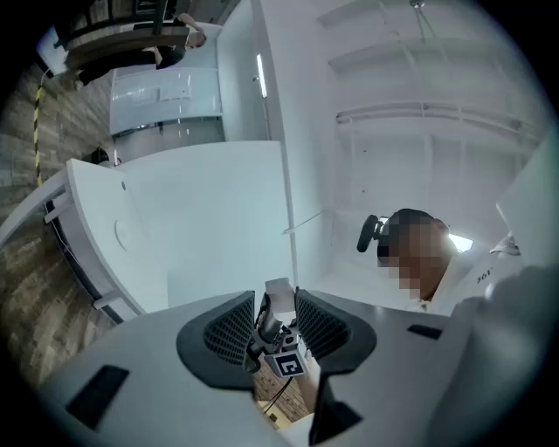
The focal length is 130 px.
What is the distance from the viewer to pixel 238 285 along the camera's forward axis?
4.093ft

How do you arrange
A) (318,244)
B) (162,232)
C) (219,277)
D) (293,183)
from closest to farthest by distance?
1. (162,232)
2. (219,277)
3. (293,183)
4. (318,244)

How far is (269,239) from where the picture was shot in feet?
4.505

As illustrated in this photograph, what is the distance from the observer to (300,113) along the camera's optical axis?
119.1 cm

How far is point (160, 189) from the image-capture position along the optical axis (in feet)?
2.264

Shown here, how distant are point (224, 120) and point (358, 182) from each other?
2.669m

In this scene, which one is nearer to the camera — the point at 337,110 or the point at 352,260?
the point at 337,110

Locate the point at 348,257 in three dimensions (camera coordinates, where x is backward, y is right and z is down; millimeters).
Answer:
(-2128, 1193, 594)

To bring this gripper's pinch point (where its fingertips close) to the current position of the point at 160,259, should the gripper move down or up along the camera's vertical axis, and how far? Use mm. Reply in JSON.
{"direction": "down", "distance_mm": 209}

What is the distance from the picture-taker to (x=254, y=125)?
2.387 metres

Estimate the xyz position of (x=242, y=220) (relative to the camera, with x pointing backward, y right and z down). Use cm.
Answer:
(-113.7, -33.7, -3.2)

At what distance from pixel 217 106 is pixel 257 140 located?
3.823 feet

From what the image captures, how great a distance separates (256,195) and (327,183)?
1.087 metres

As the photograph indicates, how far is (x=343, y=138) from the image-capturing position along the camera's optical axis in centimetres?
166.8

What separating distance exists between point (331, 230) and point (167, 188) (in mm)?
2119

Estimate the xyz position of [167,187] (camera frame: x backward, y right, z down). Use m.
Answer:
(-0.716, -0.765, -0.249)

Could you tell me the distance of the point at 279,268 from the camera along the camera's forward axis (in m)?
1.571

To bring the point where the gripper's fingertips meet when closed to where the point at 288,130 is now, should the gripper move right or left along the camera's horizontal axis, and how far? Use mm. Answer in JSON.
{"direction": "right", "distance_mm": 72}

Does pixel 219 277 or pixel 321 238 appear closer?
pixel 219 277

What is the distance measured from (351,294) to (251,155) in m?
2.737

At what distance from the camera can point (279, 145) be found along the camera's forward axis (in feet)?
3.896

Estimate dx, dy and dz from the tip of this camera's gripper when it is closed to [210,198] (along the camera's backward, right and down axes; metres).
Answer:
(-0.819, -0.538, -0.248)

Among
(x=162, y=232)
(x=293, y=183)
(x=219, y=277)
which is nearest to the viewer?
(x=162, y=232)

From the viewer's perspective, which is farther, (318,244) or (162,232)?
(318,244)

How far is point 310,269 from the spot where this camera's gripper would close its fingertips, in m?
1.998

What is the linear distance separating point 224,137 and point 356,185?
2.814m

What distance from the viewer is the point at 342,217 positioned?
1.972 metres
